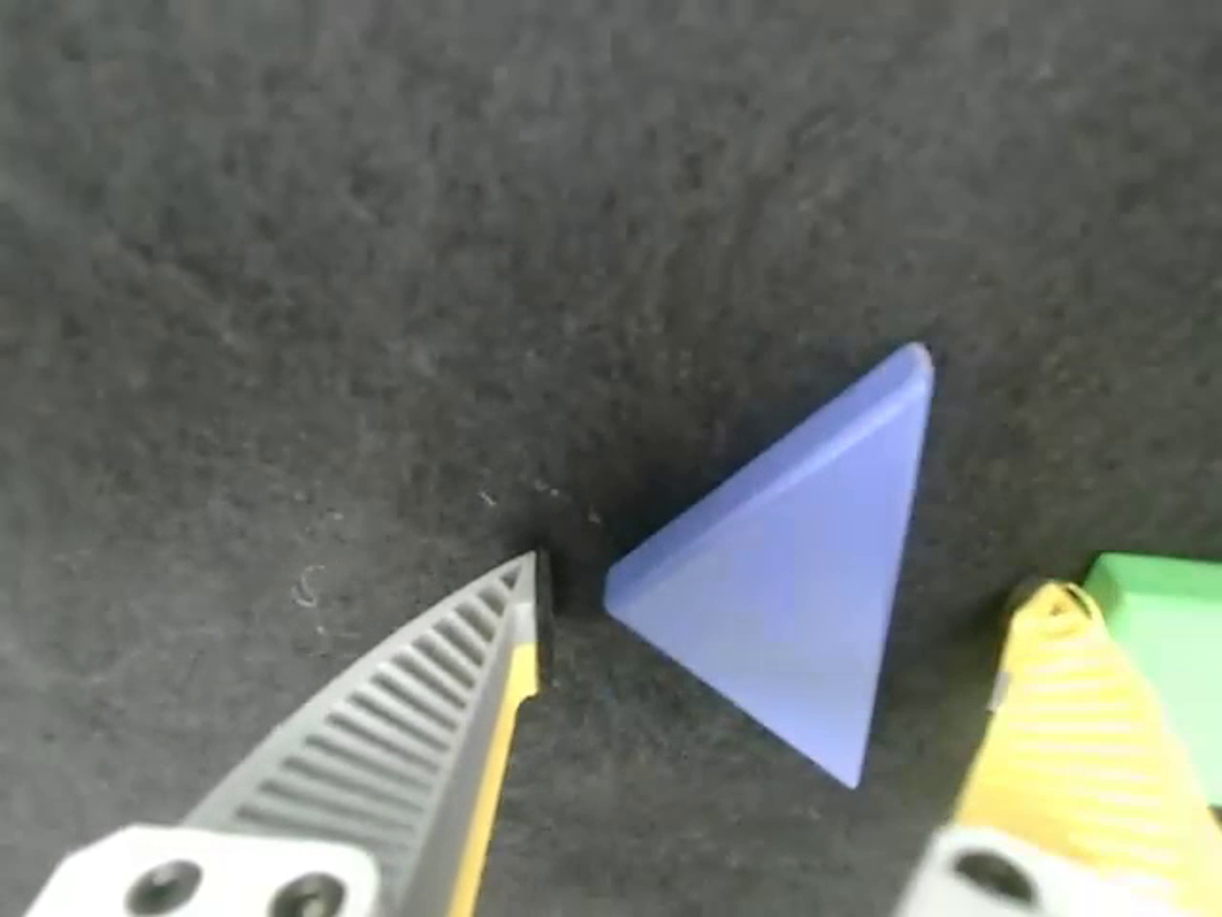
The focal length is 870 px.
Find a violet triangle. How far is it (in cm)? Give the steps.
Position in the image: (783, 537)
Edge pixels: (667, 523), (899, 568)
Size in pixels = sqrt((899 - 667)^2 + (568 - 523)^2) = 236 px
True size ≈ 2.8 cm
Distance = focal length * true size / size in pixels = 870 * 2.8 / 236 = 10.3 cm
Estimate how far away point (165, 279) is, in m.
0.09
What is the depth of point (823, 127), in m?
0.07
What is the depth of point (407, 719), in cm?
9.3
